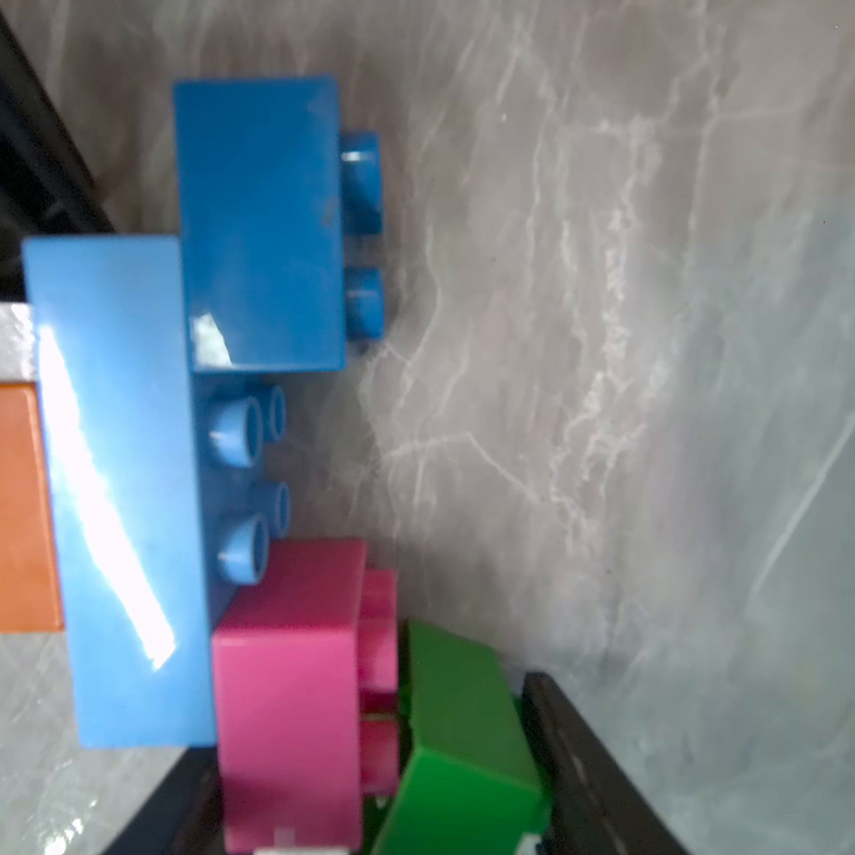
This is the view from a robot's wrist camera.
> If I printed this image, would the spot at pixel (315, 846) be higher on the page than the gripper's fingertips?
no
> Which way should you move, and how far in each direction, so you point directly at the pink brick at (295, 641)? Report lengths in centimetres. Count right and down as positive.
-1.4, -3.3
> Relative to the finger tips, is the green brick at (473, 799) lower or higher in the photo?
lower
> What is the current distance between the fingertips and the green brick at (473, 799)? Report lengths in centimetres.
2.7
